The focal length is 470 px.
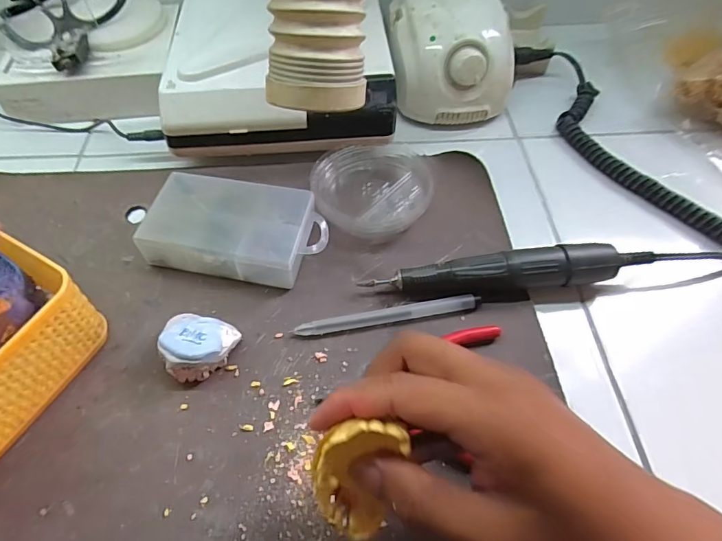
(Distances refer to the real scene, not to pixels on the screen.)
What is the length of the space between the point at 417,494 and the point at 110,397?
20.6cm

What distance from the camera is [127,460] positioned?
0.262 m

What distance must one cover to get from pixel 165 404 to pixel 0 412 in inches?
3.51

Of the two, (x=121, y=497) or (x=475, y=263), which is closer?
(x=121, y=497)

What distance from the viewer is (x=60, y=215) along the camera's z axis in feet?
1.199

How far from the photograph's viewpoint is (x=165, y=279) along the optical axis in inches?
13.24

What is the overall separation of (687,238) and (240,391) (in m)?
0.349

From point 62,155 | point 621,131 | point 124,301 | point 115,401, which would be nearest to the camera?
point 115,401

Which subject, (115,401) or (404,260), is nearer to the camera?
(115,401)

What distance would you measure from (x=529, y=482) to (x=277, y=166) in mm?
314

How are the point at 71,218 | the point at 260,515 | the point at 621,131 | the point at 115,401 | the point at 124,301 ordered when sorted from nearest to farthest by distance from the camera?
the point at 260,515 → the point at 115,401 → the point at 124,301 → the point at 71,218 → the point at 621,131

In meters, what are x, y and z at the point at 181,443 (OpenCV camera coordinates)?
(-0.107, 0.103, 0.269)

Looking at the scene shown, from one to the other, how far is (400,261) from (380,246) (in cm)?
2.0

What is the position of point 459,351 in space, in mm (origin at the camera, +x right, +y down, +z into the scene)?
(42, 35, 208)

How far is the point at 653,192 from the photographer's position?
392 mm

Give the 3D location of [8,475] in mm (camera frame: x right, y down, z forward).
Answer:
(-205, 119, 253)

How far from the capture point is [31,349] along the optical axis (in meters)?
0.248

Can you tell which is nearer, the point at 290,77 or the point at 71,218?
the point at 290,77

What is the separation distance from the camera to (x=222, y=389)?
11.39 inches

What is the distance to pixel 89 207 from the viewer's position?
373 millimetres

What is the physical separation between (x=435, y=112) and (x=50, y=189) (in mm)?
343

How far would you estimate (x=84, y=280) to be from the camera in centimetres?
33.0

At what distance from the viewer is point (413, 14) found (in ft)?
1.364
